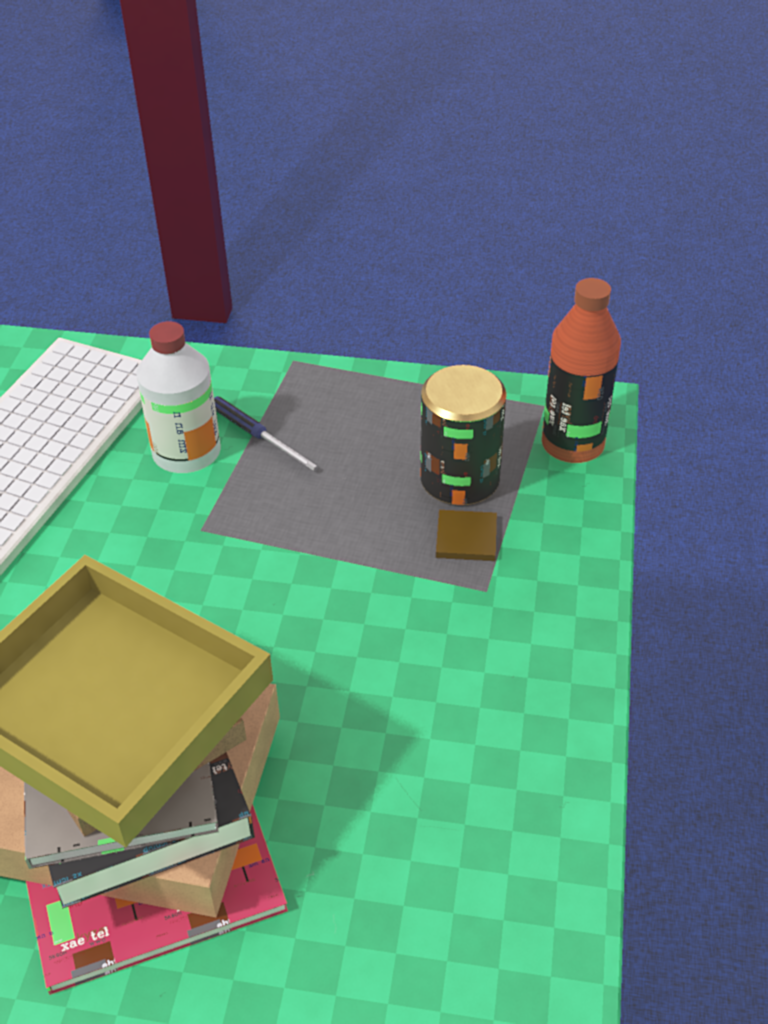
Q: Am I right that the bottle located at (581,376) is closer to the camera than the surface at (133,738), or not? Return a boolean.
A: False
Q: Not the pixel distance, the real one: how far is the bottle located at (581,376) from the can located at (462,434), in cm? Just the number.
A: 12.3
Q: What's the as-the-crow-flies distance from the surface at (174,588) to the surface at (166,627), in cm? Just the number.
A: 19.5
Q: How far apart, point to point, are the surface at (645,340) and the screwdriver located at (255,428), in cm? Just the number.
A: 160.5
